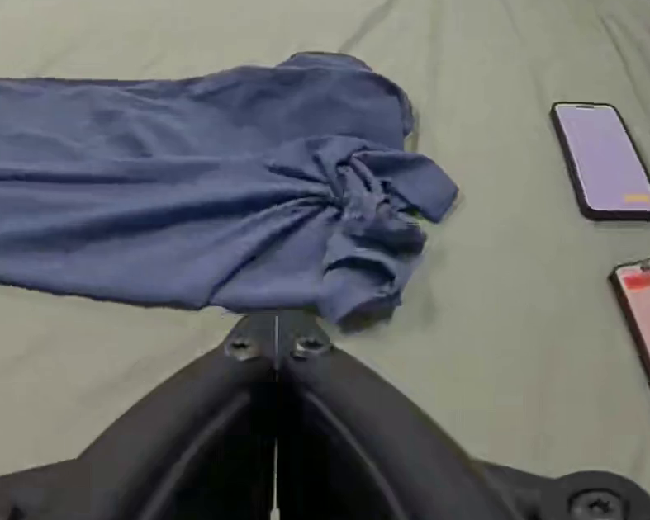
- the spot at (494, 245) depth value: 13.9 inches
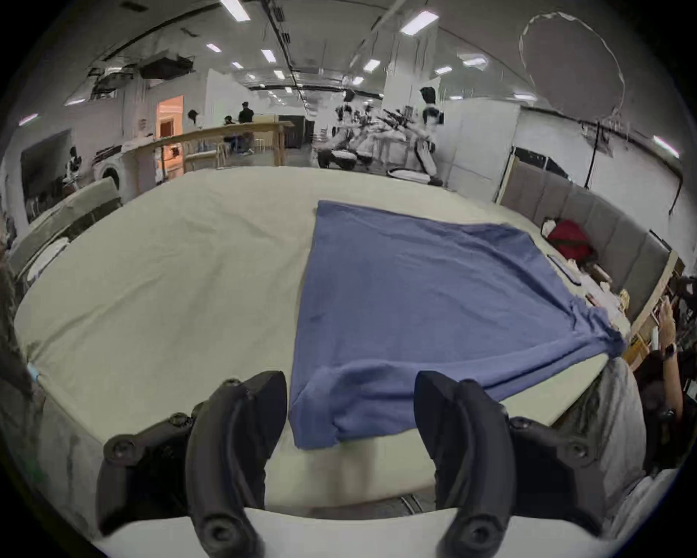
- the spot at (363, 302) depth value: 8.7 inches
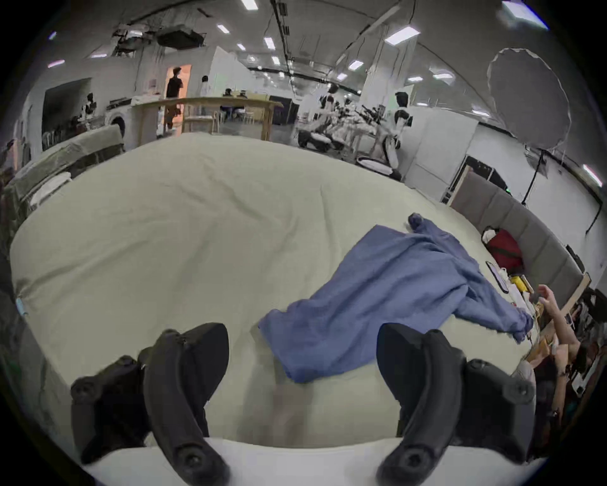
- the spot at (226, 239) depth value: 9.0 inches
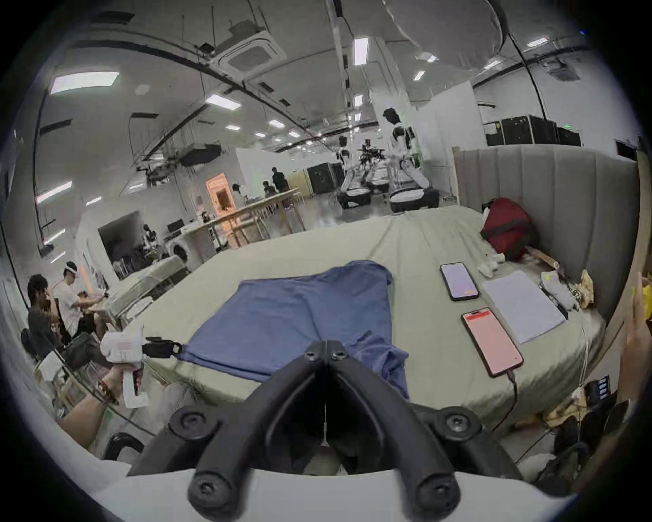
- the spot at (459, 197) depth value: 38.8 inches
